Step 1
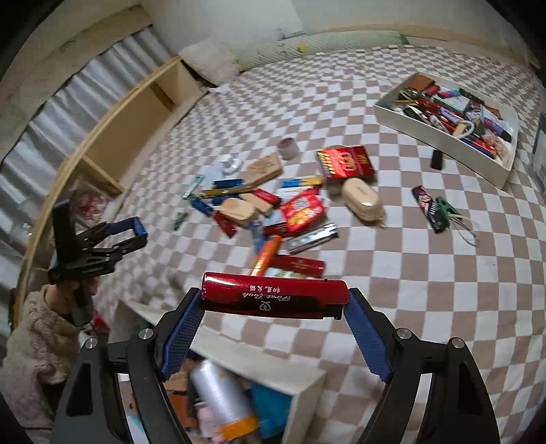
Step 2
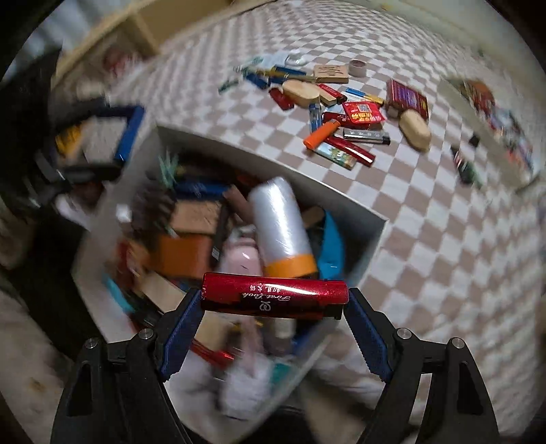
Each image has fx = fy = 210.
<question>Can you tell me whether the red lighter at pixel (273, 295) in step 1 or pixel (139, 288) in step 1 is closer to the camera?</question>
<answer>the red lighter at pixel (273, 295) in step 1</answer>
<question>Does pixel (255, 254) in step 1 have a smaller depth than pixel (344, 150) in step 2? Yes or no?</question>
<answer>no</answer>
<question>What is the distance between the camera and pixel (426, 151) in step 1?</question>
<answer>approximately 11.7 inches</answer>
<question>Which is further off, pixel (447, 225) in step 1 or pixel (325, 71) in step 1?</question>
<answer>pixel (325, 71) in step 1</answer>
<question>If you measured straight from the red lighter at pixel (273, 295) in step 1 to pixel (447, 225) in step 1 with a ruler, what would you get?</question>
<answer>approximately 10.6 inches</answer>
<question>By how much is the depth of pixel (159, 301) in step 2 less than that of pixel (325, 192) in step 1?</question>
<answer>5.5 inches</answer>
